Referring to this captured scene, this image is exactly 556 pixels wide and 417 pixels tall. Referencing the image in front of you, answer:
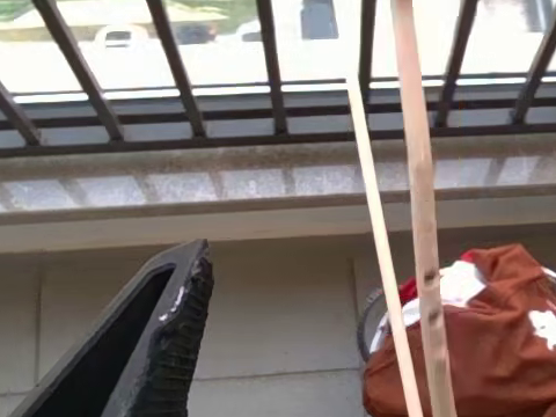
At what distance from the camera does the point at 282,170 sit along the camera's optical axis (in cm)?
125.8

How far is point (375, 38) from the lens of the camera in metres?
1.074

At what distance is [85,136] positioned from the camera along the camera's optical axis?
1235 millimetres

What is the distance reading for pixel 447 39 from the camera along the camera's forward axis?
1061 millimetres

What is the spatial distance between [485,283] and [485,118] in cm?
32.0

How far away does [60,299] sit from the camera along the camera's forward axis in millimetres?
1483

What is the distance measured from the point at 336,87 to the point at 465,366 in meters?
0.516

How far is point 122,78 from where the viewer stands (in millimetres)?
1185

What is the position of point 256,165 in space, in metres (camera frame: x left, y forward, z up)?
(0.030, 1.266, 0.069)

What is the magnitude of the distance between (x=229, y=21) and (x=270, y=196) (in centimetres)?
30.8

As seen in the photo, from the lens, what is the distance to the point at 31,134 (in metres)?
1.220

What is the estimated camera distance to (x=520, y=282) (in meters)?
0.985

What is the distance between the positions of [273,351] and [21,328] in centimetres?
47.1

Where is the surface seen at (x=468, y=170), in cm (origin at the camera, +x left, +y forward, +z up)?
(-31.6, 123.5, 6.3)

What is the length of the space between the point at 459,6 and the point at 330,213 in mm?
464

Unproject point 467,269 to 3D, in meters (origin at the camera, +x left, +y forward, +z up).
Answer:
(-0.262, 1.020, -0.083)

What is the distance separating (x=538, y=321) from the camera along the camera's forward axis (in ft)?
3.215
